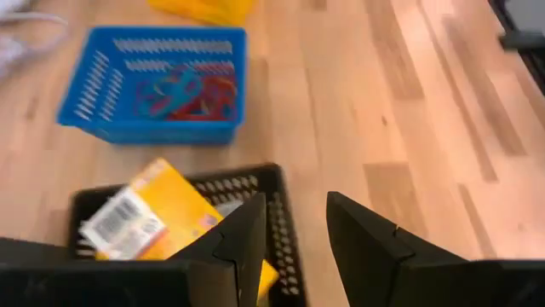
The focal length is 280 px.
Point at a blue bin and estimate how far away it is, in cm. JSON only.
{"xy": [131, 54], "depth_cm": 29.0}
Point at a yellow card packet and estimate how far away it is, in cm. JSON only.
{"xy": [156, 217], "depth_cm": 18.5}
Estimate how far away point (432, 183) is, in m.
0.269
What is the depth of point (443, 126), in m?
0.297
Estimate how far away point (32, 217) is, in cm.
24.4
